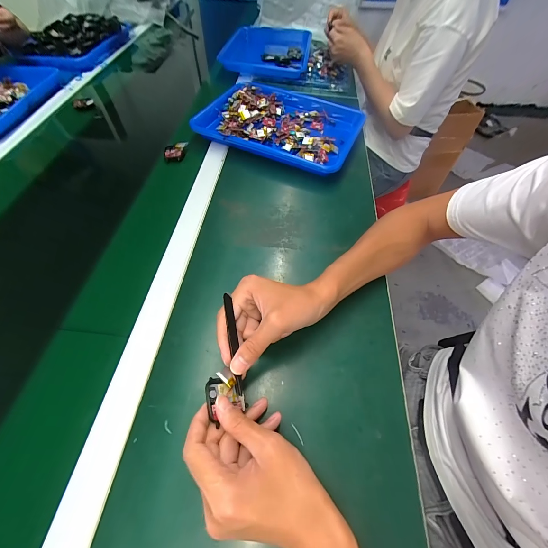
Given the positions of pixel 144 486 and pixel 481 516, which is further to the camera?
pixel 481 516

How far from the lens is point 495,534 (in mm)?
334

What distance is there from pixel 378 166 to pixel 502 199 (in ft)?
2.098

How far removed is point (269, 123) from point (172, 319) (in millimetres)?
456

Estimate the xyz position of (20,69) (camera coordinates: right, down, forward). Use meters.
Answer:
(-0.668, -0.538, 0.696)

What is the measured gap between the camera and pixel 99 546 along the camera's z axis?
0.235 metres

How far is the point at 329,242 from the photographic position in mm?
429

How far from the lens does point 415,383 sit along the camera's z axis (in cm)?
47.7

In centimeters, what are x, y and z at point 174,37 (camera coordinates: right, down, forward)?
(-37.6, -89.5, 100.2)

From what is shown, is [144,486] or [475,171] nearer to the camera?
[144,486]

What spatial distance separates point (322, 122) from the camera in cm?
60.4

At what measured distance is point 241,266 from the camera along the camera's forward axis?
0.402m

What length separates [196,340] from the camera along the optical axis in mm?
334

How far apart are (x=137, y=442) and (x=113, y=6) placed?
137.2cm

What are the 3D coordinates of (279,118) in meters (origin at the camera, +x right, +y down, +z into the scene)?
(0.013, -0.352, 0.599)

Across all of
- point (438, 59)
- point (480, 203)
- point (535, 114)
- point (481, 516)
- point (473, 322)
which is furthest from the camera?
point (535, 114)

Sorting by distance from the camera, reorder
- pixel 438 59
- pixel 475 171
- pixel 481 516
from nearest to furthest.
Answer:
pixel 481 516, pixel 438 59, pixel 475 171

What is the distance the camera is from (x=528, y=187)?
0.260 metres

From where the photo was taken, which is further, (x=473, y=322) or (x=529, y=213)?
(x=473, y=322)

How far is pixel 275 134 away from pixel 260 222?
240 mm

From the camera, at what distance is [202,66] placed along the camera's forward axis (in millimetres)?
1505

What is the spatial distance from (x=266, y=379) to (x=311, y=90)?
0.736 m

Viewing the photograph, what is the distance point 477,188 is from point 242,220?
32.7 centimetres
